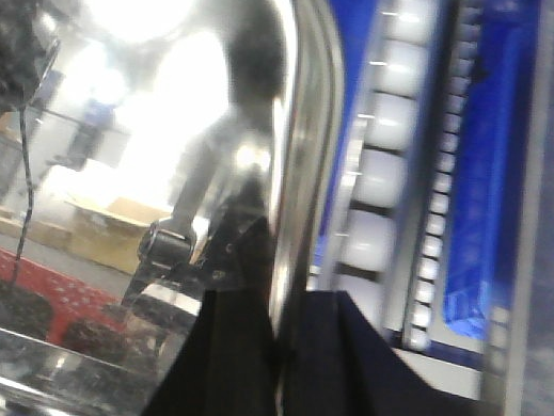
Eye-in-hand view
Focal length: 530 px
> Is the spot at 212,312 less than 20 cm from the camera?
Yes
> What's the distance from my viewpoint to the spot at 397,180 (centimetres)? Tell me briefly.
In camera coordinates, the spot at 397,180 has a depth of 30.4 cm.
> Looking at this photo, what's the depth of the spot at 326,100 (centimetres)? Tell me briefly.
Along the camera's viewing axis, the spot at 326,100 is 13.4 cm out.
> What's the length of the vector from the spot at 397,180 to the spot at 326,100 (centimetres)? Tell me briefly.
Taking depth into account, the spot at 397,180 and the spot at 326,100 are 18.0 cm apart.
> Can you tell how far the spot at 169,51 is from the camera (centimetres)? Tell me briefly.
Along the camera's viewing axis, the spot at 169,51 is 17.1 cm out.
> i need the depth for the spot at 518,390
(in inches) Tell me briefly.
The spot at 518,390 is at a depth of 8.6 in.
